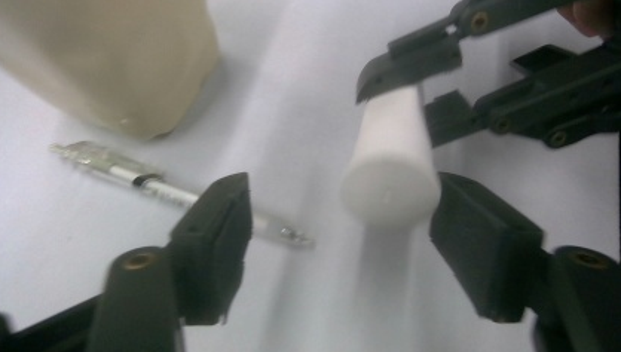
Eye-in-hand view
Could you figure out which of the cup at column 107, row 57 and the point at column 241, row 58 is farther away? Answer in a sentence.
Measured from the camera, the farther of the cup at column 107, row 57 and the point at column 241, row 58 is the point at column 241, row 58.

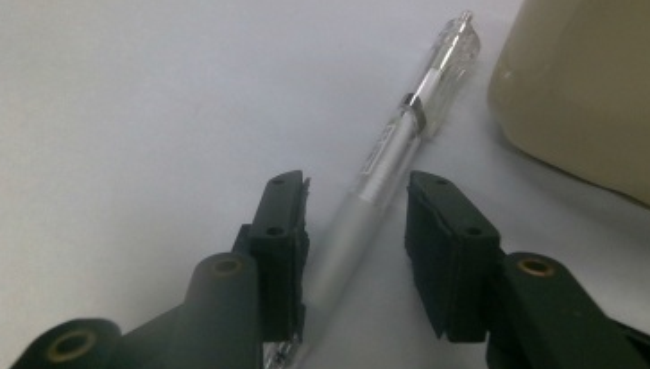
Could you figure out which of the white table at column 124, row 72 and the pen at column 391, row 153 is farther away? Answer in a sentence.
Measured from the camera, the farther of the white table at column 124, row 72 and the pen at column 391, row 153 is the white table.

